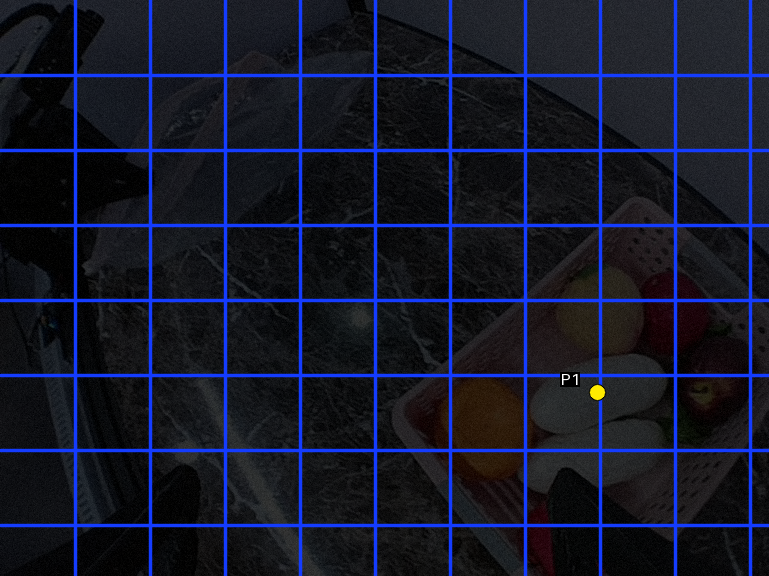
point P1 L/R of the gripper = Right.
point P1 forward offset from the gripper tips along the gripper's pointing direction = 0.142m.
